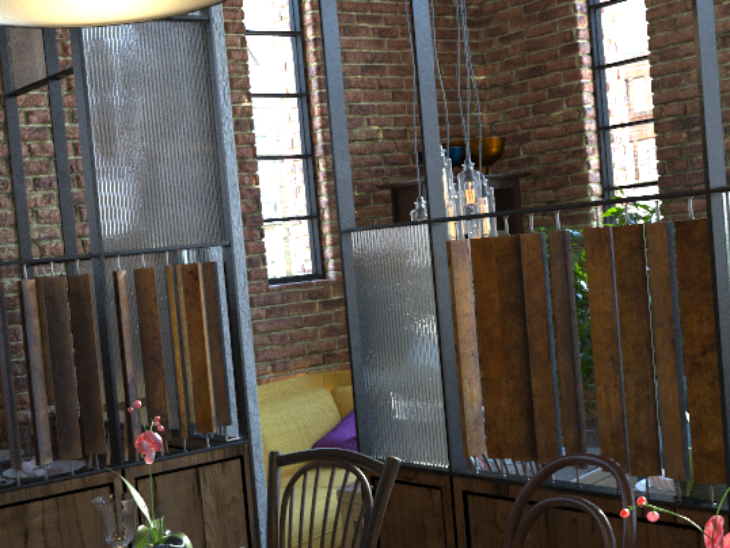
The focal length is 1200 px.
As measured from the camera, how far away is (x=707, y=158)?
2.27 meters

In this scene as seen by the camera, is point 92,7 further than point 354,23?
No

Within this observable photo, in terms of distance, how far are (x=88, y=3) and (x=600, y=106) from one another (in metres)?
4.40

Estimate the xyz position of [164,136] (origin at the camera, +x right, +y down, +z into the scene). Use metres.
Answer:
(-0.58, -0.40, 3.42)

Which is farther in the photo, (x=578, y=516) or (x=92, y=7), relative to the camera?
(x=578, y=516)

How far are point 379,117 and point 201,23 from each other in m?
2.84

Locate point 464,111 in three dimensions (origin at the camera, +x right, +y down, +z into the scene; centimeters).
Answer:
(53, -89, 670)

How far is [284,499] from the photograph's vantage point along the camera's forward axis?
2.80 metres

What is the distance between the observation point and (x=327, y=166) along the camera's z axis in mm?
6063

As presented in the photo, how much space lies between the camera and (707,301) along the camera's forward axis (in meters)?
2.32

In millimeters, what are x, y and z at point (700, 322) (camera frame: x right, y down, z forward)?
(622, 92, 2325)

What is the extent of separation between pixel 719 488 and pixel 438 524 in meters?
0.71

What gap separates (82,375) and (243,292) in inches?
30.8

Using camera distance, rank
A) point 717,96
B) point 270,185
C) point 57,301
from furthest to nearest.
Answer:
point 270,185
point 57,301
point 717,96

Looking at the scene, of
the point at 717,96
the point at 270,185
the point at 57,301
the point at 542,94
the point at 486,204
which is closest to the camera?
the point at 717,96

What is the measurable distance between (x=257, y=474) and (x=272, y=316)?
1.98m

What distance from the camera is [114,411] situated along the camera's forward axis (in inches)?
128

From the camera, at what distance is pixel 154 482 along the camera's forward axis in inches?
131

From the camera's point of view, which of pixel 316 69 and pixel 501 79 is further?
pixel 501 79

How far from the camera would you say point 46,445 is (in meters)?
3.14

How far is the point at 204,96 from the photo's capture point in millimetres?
3510

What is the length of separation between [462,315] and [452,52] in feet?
13.5

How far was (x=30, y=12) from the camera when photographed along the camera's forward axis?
226 centimetres
